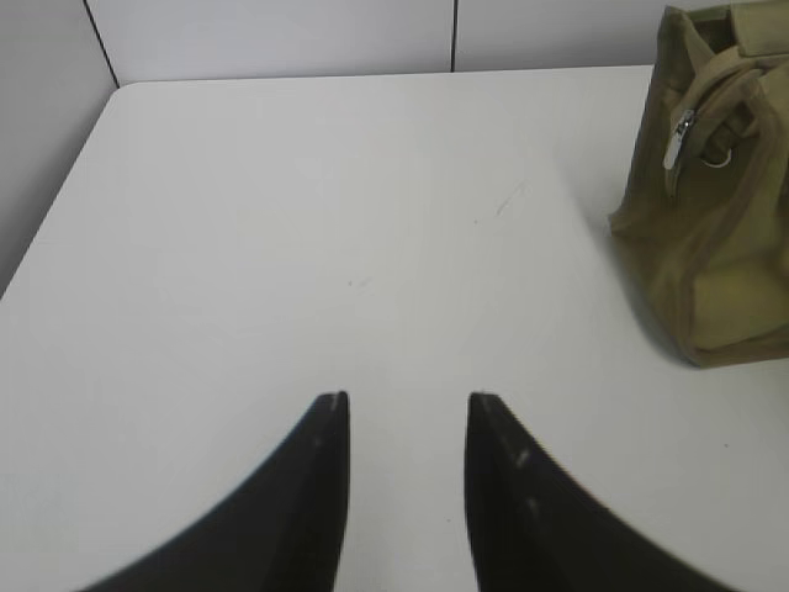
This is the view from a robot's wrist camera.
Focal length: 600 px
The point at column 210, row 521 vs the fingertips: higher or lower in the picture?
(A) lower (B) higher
(A) lower
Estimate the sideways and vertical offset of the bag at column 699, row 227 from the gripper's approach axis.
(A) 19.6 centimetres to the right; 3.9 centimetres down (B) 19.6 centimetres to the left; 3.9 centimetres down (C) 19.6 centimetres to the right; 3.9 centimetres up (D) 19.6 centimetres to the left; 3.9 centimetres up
(A) 19.6 centimetres to the right; 3.9 centimetres down
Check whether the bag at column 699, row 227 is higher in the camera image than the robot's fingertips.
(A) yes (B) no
(A) yes
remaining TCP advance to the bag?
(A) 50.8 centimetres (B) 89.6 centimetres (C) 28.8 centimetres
(C) 28.8 centimetres
